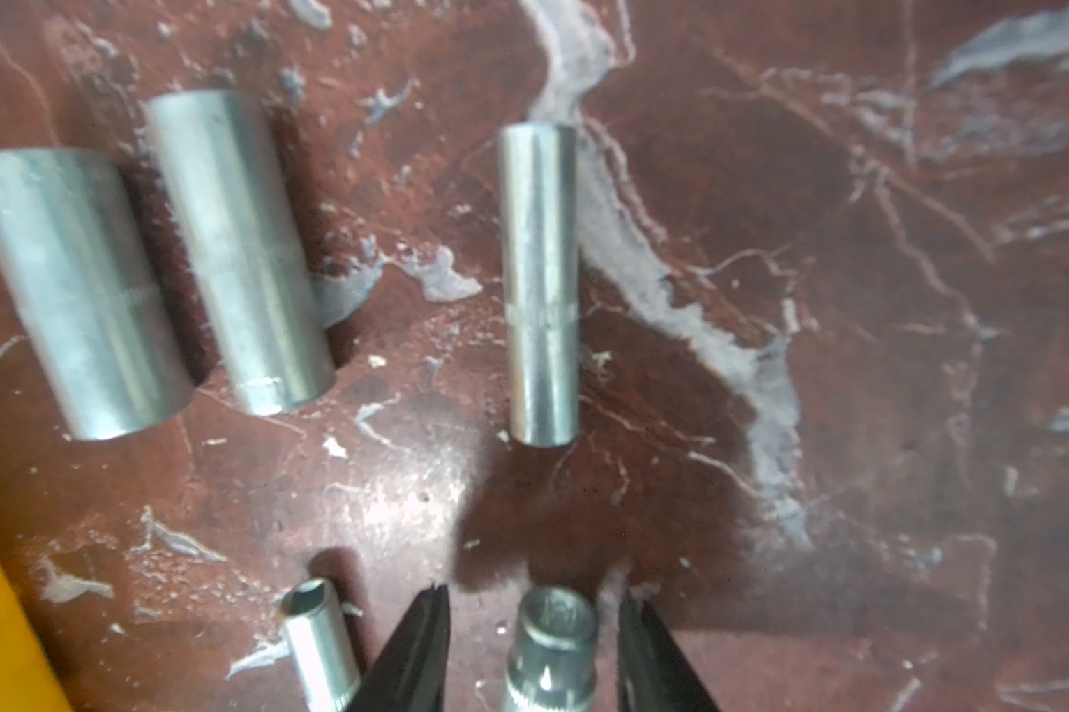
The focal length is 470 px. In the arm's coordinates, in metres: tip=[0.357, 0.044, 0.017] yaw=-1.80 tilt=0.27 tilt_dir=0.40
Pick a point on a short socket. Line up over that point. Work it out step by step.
Short socket: at (548, 667)
Spot straight below the gripper: (530, 614)
Gap right in the image ~ 0.005 m
Gap up in the image ~ -0.006 m
Image right, in the arm's axes = (cos(yaw), sin(yaw)) = (cos(-1.80), sin(-1.80)) = (-0.227, -0.974)
Image up, in the arm's axes = (-sin(yaw), cos(yaw)) = (0.974, -0.227)
Move = gap right * image right + gap up * image up = 0.005 * (-0.227, -0.974) + (-0.006) * (0.974, -0.227) = (-0.007, -0.004) m
Target = tip + move = (0.357, 0.044) + (-0.007, -0.004) = (0.350, 0.040) m
Length of the move = sqrt((-0.007)**2 + (-0.004)**2) = 0.008 m
Lined up already (within 0.02 m)? 0.008 < 0.02, so yes
